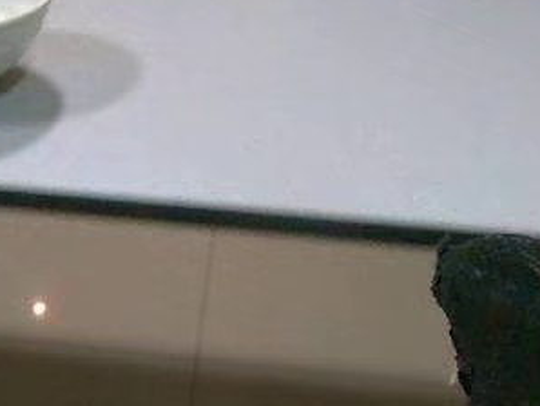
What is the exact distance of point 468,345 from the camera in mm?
98

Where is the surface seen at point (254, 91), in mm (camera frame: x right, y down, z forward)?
(-11, -68, 459)

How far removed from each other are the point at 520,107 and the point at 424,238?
0.147 m

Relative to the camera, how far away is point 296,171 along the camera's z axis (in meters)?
0.381

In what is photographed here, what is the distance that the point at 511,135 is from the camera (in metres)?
0.430

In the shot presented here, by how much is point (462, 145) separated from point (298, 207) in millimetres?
114

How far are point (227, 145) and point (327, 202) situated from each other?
0.228 ft

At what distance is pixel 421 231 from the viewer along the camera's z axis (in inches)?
13.92

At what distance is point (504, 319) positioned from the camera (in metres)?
0.090

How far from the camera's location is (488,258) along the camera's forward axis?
0.311 ft

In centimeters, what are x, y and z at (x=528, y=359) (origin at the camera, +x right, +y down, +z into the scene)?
(2.8, 1.7, 8.6)

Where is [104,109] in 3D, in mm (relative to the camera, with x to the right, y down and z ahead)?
(-98, -55, 426)

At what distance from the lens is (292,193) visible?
364mm

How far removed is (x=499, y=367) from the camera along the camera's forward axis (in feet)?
0.299

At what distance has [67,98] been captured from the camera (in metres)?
0.434
